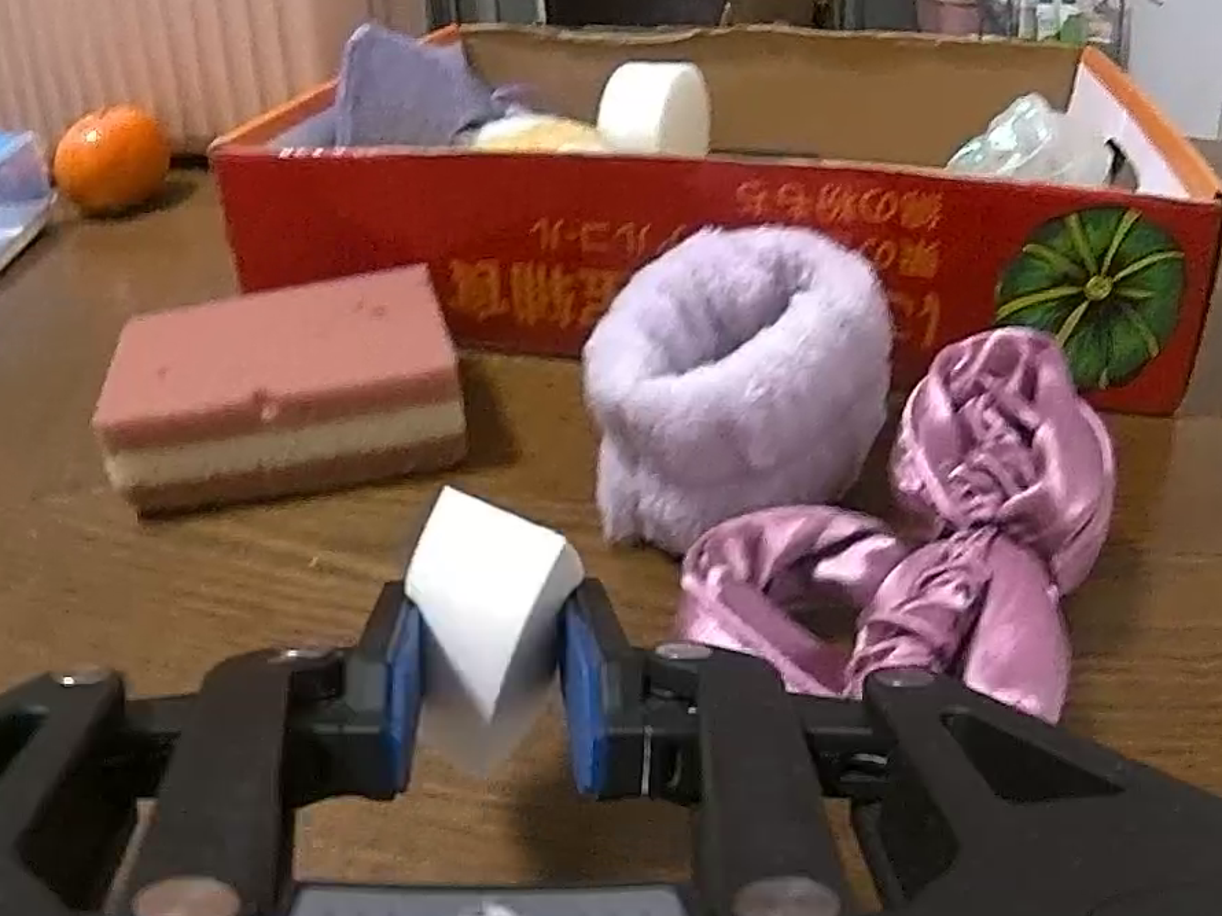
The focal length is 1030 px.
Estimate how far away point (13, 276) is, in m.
0.459
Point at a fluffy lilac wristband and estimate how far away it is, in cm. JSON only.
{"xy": [733, 375], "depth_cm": 20.8}
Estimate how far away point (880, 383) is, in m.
0.236
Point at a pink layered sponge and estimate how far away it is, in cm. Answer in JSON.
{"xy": [284, 389], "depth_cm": 26.3}
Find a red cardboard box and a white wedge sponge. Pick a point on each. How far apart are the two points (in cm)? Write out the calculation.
Red cardboard box: pixel (626, 203), depth ≈ 29.1 cm
White wedge sponge: pixel (486, 600), depth ≈ 12.7 cm
Gap in the image plane ≈ 8.6 cm
Depth gap = 29.1 - 12.7 = 16.4 cm
Distance = √(gap in the image plane² + depth gap²) = √(8.6² + 16.4²) = 18.5 cm
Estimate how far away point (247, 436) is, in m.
0.263
